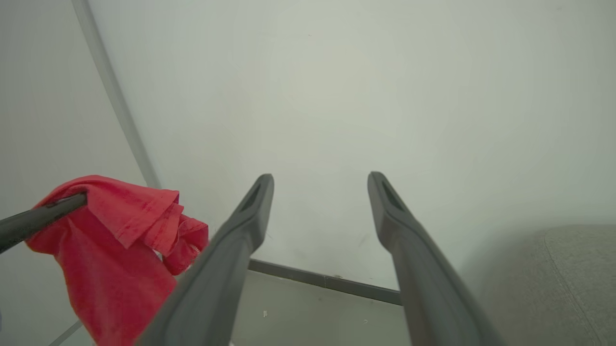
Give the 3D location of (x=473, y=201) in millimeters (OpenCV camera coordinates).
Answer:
(290, 56, 415)

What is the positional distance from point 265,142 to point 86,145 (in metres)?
0.439

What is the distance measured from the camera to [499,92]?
1.083ft

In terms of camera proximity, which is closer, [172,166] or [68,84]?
[68,84]

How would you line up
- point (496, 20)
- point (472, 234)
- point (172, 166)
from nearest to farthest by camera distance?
point (496, 20) → point (472, 234) → point (172, 166)

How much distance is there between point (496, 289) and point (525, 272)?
0.079m

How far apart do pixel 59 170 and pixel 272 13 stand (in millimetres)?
570

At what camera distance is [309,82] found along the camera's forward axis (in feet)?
1.401

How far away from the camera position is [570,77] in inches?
11.49

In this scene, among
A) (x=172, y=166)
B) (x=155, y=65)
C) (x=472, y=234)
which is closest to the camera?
(x=472, y=234)

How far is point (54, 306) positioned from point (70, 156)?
1.119ft

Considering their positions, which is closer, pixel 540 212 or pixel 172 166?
pixel 540 212

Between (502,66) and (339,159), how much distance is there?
284 millimetres

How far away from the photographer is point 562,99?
1.002 ft

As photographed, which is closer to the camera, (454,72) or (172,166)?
(454,72)

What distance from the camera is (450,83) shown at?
348 mm

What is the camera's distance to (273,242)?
0.662m

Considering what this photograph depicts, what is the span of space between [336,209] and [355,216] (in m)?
0.043

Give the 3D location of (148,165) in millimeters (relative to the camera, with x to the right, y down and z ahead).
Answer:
(-473, -14, 692)

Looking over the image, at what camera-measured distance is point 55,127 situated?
0.491m

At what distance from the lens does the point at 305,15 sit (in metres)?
0.379

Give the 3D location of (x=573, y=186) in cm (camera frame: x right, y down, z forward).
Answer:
(40.3, 2.6, 34.5)

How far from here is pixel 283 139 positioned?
1.646ft
